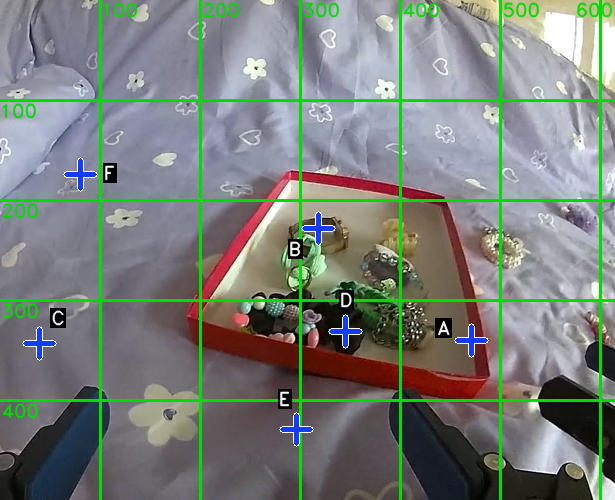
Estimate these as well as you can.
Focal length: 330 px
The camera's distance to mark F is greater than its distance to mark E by 252 millimetres.
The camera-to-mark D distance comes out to 223 millimetres.
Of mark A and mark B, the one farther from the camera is mark B.
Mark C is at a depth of 189 millimetres.
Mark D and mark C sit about 233 millimetres from each other.
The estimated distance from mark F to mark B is 368 millimetres.
